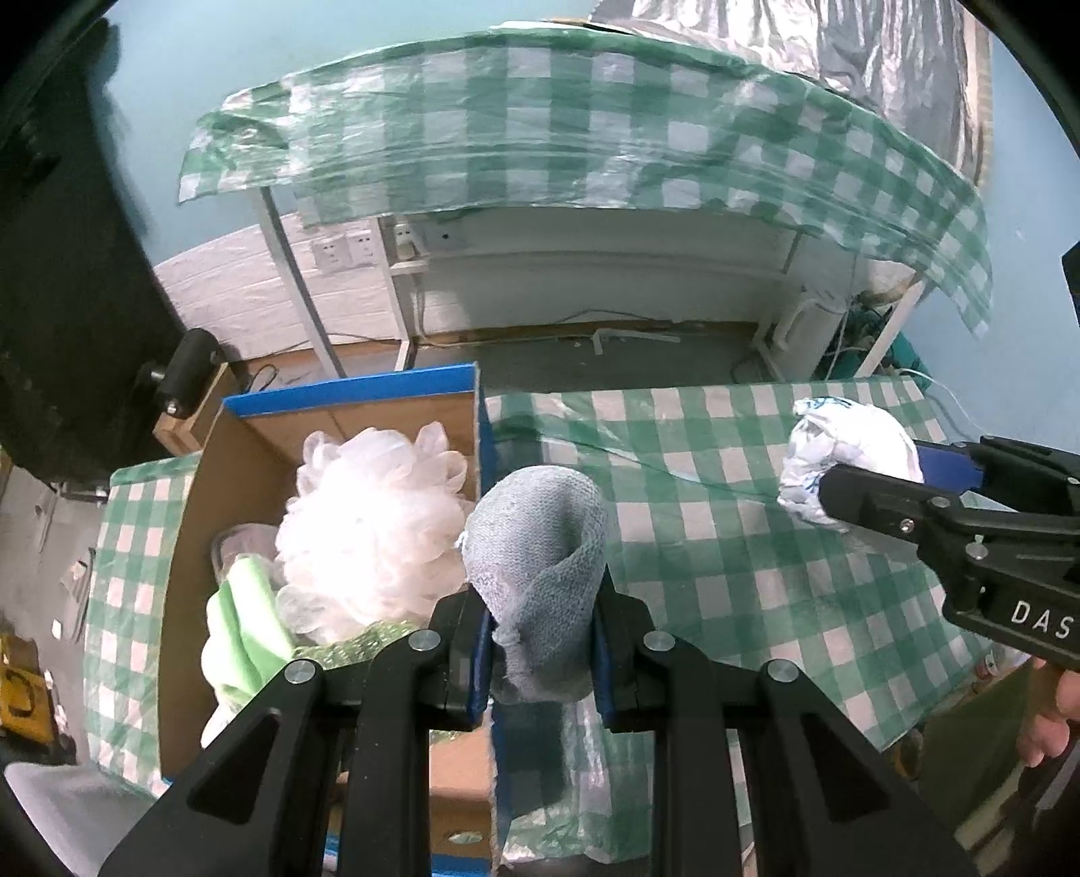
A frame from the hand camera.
1. How much jaw opening does the grey cloth at pixel (534, 534) require?
2.9cm.
2. How much distance separates the camera from the grey cloth at pixel (534, 534)?
9.1cm.
3. Give the 3D distance separating the grey cloth at pixel (534, 534) and the cardboard box at pixel (245, 476).
31.3cm.
4. For this image, determine the depth of the cardboard box at pixel (245, 476).
28.5cm.
